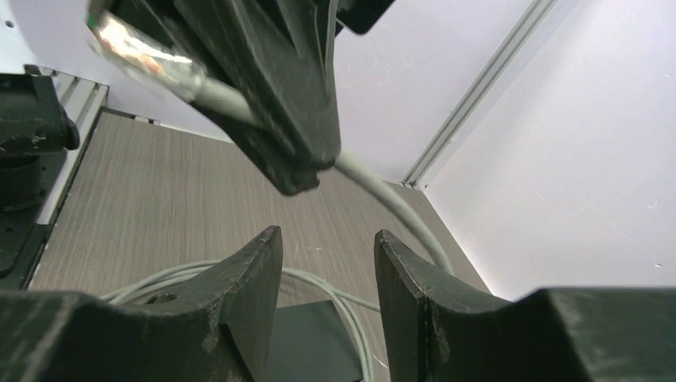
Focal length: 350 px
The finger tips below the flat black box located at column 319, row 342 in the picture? no
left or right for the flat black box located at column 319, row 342 left
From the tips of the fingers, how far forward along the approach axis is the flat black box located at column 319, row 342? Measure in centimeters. 3.8
